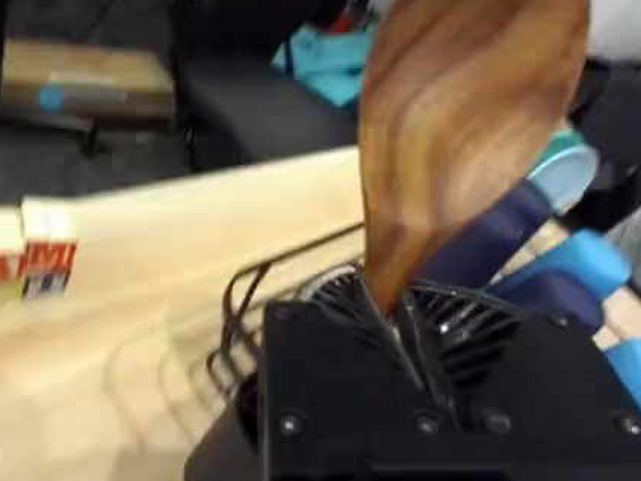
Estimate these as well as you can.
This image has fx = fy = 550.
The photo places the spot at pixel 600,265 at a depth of 47 cm.
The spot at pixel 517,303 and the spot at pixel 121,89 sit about 158 cm from each other.
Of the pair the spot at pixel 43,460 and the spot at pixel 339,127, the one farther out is the spot at pixel 339,127.
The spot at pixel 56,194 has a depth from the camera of 144 cm.
